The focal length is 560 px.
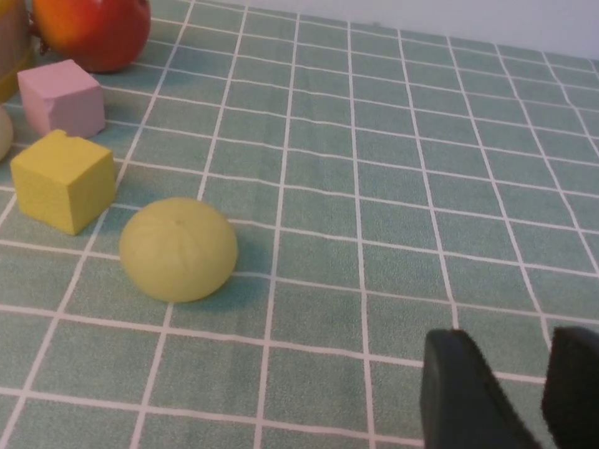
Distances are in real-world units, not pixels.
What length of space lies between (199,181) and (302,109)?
11.8cm

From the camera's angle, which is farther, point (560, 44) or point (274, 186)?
point (560, 44)

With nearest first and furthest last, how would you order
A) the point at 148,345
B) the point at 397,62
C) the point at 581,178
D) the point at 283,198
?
the point at 148,345 < the point at 283,198 < the point at 581,178 < the point at 397,62

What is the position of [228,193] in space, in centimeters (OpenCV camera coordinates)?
(-4.3, -1.9, 34.0)

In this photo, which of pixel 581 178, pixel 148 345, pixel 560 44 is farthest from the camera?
pixel 560 44

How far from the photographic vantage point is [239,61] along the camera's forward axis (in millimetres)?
462

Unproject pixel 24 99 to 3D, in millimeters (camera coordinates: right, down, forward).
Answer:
(-167, -76, 342)

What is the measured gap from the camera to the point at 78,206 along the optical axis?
286 millimetres

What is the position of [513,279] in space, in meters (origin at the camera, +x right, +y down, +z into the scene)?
(0.120, 0.031, 0.323)

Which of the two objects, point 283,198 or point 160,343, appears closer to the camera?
point 160,343

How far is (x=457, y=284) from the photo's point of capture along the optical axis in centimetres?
31.3

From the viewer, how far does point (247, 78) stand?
0.44m

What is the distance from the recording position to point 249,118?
0.40 m

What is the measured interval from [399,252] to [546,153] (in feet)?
0.58

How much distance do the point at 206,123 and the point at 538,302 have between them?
0.24m

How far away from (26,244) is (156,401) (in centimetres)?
11.3

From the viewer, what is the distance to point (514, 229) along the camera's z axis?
35.7 centimetres

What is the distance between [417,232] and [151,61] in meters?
0.25

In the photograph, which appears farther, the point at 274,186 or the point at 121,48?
the point at 121,48

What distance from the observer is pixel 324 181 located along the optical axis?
1.191ft

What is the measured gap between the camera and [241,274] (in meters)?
0.29

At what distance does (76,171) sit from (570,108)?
40.4cm

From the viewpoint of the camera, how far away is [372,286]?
30.2 cm
